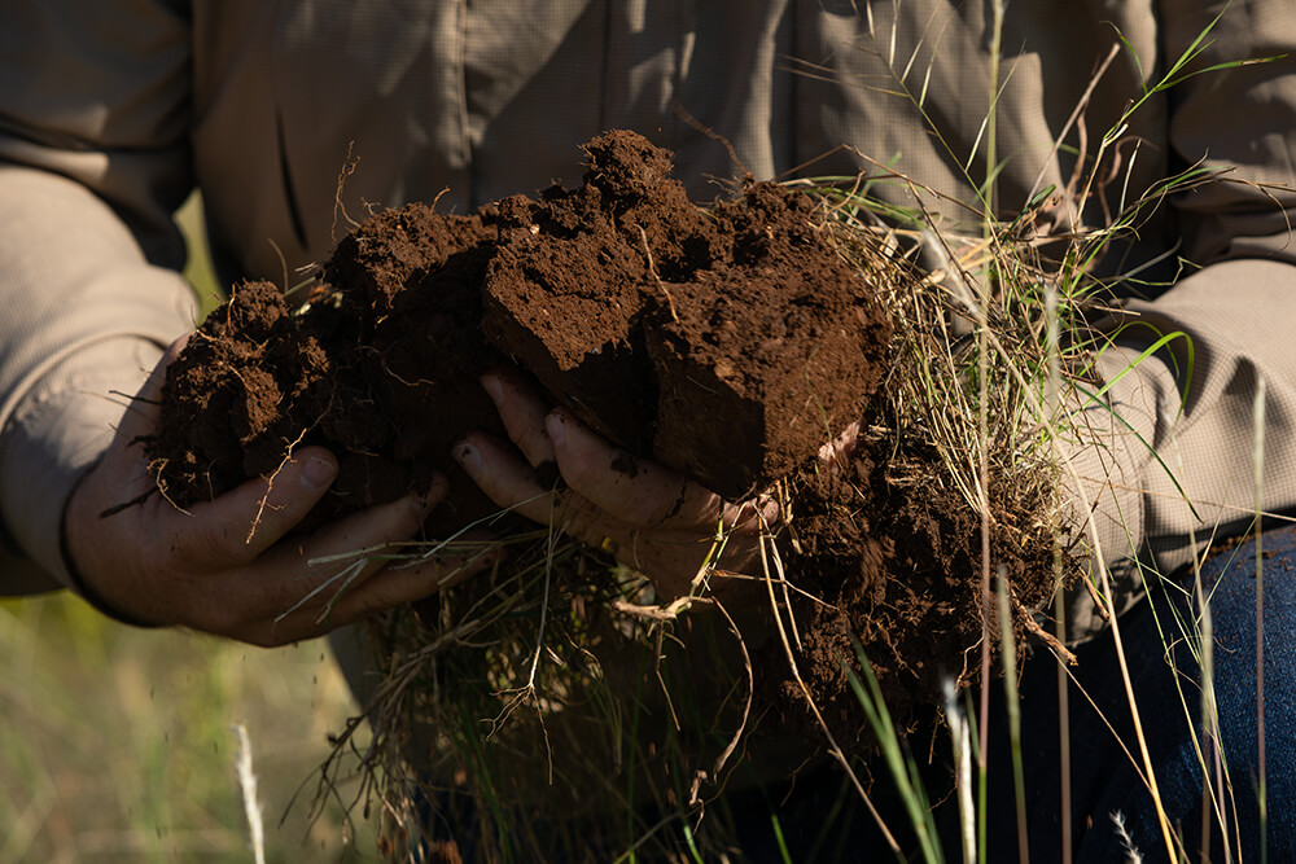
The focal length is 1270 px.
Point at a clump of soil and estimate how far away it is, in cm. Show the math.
Position in the image: (627, 365)
Edge pixels: (232, 294), (1042, 566)
Size in the image = √((1042 − 232)² + (566 − 294)²) = 854 px
True size ≈ 31.0 cm
Depth = focal length × true size ÷ size in the image = 1270 × 31.0 ÷ 854 = 46.1 cm
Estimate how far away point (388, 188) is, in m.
0.627
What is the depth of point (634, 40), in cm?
58.5
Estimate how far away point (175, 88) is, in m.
0.676
